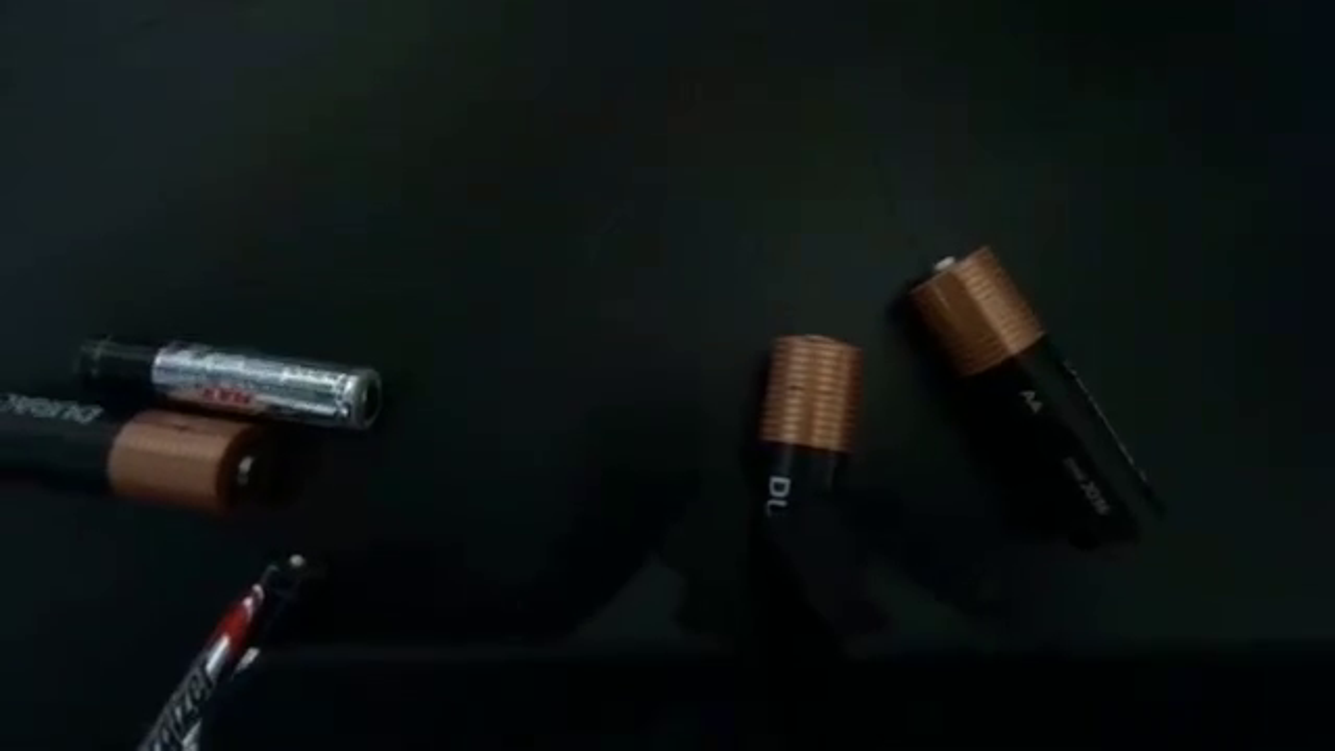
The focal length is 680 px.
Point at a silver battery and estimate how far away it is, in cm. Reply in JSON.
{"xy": [224, 378], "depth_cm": 9.8}
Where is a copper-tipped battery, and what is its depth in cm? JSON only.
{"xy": [163, 457], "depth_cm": 9.7}
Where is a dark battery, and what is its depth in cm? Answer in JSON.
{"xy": [1058, 451], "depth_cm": 9.8}
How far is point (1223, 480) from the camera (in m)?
0.10
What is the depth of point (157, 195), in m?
0.10
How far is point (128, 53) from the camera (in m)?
0.11
